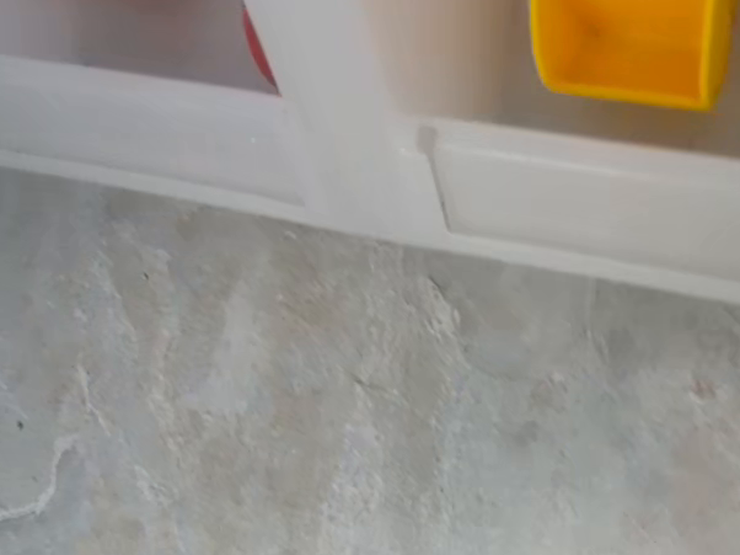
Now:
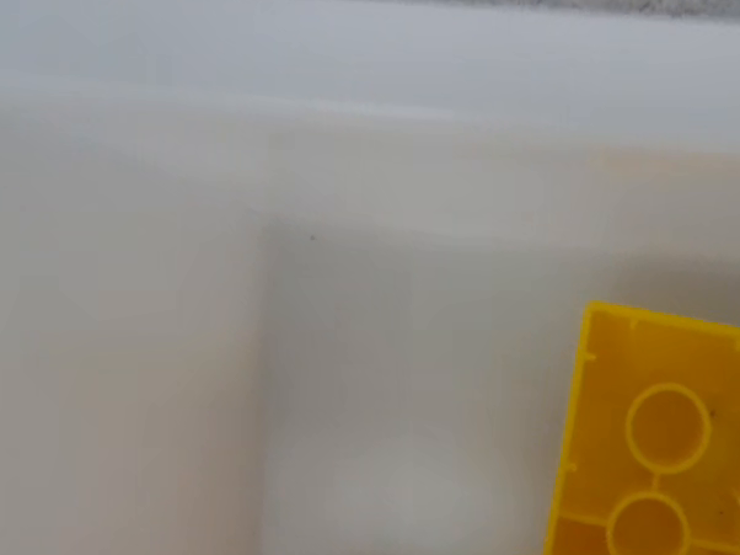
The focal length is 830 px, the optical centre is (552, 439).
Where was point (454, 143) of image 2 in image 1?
out of view
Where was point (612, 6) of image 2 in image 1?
out of view
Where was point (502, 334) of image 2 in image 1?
out of view
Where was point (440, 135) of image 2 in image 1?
out of view
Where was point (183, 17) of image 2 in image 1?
out of view
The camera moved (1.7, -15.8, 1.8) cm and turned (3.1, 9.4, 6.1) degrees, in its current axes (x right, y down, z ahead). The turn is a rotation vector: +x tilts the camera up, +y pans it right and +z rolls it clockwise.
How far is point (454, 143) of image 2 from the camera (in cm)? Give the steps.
Match in image 1: out of view, so can't triangulate
Depth by eye ≈ 7.5 cm
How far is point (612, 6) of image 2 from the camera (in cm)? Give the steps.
Match in image 1: out of view, so can't triangulate
Depth by eye ≈ 14.5 cm
